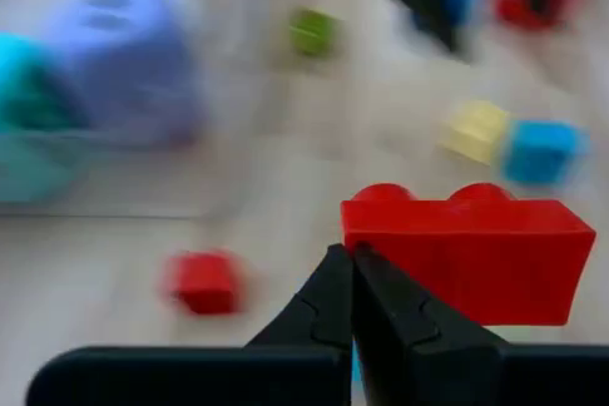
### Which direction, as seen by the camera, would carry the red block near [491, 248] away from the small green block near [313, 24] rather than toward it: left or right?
right

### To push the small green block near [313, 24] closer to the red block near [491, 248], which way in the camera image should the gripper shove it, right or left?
right

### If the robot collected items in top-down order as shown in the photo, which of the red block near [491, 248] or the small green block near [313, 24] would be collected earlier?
the small green block

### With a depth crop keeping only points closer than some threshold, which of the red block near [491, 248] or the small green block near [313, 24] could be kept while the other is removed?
the red block

